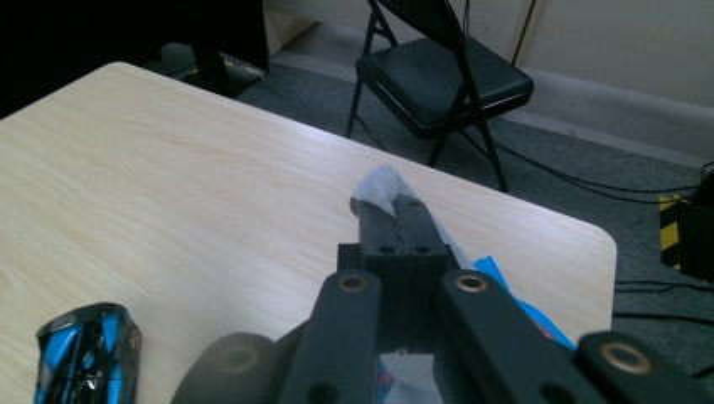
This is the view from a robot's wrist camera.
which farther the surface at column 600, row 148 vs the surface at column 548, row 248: surface at column 600, row 148
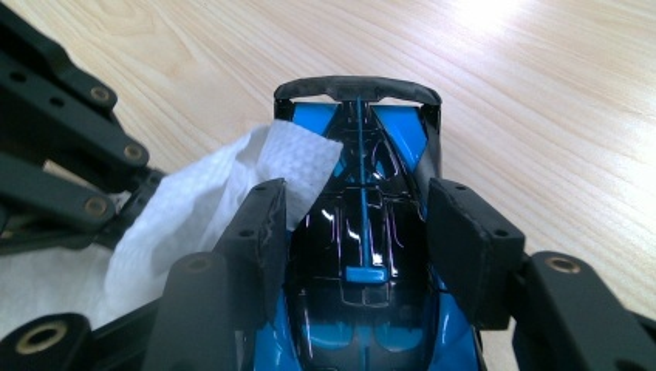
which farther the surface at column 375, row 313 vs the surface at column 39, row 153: surface at column 39, row 153
